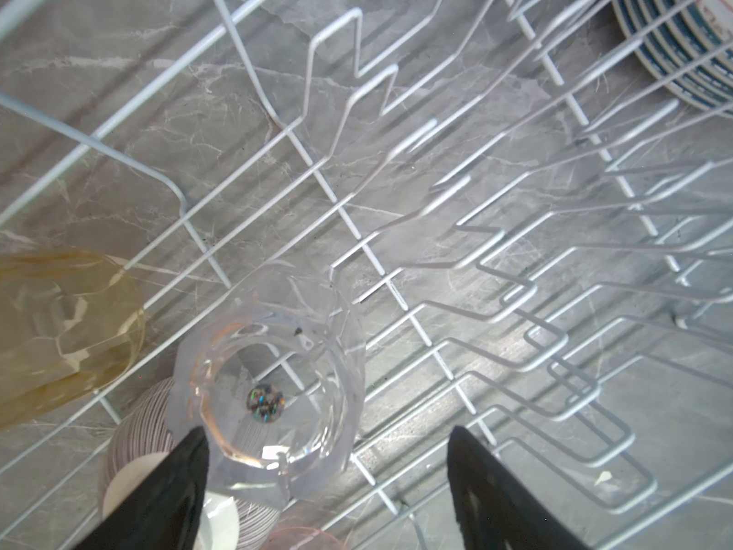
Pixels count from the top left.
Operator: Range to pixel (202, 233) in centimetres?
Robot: 20.0 cm
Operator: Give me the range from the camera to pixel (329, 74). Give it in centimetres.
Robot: 20.0 cm
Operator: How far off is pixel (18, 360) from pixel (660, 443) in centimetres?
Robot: 38.5 cm
